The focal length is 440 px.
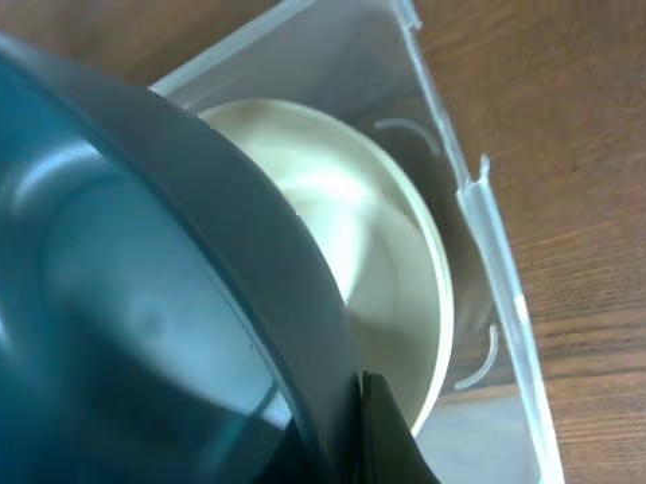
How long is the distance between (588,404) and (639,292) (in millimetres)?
57

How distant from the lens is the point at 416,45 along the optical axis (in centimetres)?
22.6

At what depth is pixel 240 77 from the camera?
27.9 centimetres

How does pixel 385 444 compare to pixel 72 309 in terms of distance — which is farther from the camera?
pixel 72 309

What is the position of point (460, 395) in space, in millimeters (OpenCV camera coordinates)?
(72, 80, 225)

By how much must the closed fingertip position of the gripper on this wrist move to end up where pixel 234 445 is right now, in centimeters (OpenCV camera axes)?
(-3.1, 3.2, 4.7)

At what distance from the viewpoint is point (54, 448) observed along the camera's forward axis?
0.473ft

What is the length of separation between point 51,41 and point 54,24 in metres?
0.013

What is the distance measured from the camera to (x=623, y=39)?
0.185m

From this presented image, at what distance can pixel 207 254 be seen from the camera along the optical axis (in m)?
0.062

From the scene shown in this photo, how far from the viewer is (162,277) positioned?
0.436 feet

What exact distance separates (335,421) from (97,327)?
0.354 feet

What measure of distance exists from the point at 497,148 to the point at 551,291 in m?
0.073

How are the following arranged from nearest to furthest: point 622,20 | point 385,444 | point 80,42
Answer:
point 385,444
point 622,20
point 80,42

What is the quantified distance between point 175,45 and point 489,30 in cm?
20.8

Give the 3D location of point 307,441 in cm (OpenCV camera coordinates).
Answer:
(-0.2, 3.0, 6.4)

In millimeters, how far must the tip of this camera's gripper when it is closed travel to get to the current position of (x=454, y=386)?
153

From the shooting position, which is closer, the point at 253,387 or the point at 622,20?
the point at 253,387

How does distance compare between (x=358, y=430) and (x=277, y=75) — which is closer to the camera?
(x=358, y=430)

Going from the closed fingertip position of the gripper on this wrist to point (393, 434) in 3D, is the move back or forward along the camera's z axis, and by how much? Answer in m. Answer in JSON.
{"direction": "back", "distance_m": 0.028}

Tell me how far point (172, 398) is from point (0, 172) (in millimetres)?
88

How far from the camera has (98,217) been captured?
0.133 metres

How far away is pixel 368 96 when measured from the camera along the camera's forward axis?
24.0 cm

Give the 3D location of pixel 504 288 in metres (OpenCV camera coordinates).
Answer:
(0.089, 0.023, 0.213)

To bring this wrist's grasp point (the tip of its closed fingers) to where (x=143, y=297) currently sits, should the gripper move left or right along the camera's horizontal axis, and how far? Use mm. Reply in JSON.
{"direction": "left", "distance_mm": 59}

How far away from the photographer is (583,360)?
19.8 cm

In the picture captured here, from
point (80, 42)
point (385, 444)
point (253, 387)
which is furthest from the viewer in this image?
point (80, 42)
